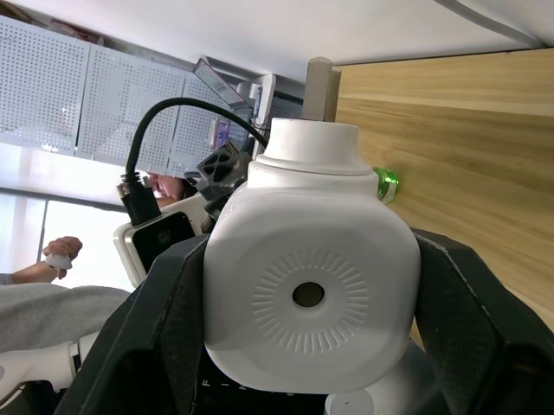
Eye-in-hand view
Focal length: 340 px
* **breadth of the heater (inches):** 2
